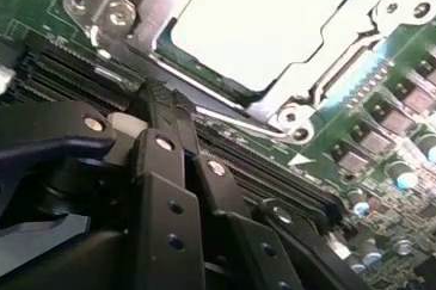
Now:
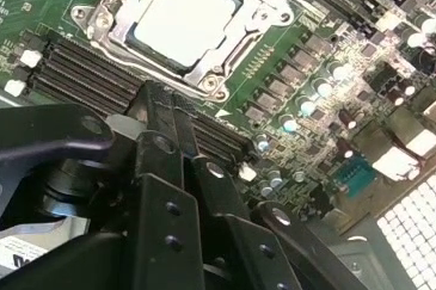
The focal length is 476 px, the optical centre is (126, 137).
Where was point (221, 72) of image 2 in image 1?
[307, 99]
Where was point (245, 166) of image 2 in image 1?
[333, 240]
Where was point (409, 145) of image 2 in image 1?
out of view
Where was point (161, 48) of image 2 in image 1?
[214, 61]
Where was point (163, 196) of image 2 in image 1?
on the gripper
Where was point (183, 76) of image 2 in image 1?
[246, 107]
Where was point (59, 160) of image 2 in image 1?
on the gripper
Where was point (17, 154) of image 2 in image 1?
on the gripper
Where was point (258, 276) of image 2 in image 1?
on the gripper
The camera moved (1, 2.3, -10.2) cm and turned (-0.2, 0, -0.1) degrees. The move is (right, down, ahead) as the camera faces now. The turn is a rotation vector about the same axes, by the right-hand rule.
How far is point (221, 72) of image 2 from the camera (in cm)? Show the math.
Same point in image 1: (307, 99)
Lens distortion: small
Corrected for the turn = (307, 99) rotated by (0.2, 0, 0.1) degrees = (307, 98)
Disparity in x = 307 - 221 = 86 px
Pixels from centre = 307 - 126 = 181 px
Depth = (focal length * move right - pixels from centre * move ahead) / disparity = (476 * 1 - 181 * (-10.2)) / 86 = (476 - (-1846.2)) / 86 = 2322.2 / 86 = 27.0 cm
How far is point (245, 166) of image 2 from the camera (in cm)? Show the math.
Same point in image 1: (333, 240)
Lens distortion: small
Corrected for the turn = (333, 240) rotated by (0.2, 0, 0.1) degrees = (333, 239)
Disparity in x = 333 - 245 = 88 px
Pixels from centre = 333 - 126 = 207 px
Depth = (focal length * move right - pixels from centre * move ahead) / disparity = (476 * 1 - 207 * (-10.2)) / 88 = (476 - (-2111.4)) / 88 = 2587.4 / 88 = 29.4 cm
